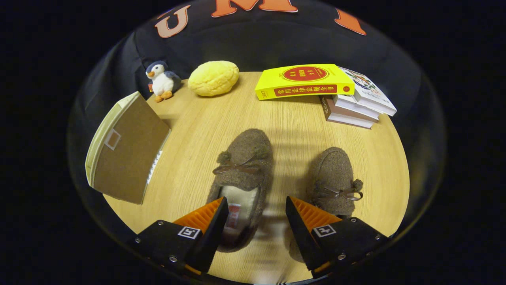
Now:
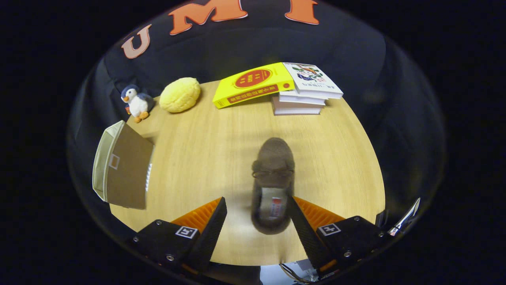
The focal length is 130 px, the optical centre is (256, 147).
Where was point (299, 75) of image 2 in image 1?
[355, 81]
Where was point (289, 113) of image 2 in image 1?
[342, 121]
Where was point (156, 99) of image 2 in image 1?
[185, 80]
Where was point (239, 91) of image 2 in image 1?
[290, 84]
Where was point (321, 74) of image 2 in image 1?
[373, 86]
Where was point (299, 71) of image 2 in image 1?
[353, 77]
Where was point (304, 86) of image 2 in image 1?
[364, 94]
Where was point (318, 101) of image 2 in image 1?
[373, 115]
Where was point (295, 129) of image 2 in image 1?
[349, 141]
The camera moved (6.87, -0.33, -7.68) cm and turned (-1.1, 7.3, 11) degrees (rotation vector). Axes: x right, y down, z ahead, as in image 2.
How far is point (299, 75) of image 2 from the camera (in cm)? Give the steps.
In image 1: (355, 81)
Lens distortion: too large to triangulate
Depth by eye ≈ 36.1 cm
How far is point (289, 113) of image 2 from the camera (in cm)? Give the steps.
In image 1: (342, 121)
Lens distortion: too large to triangulate
Depth by eye ≈ 38.4 cm
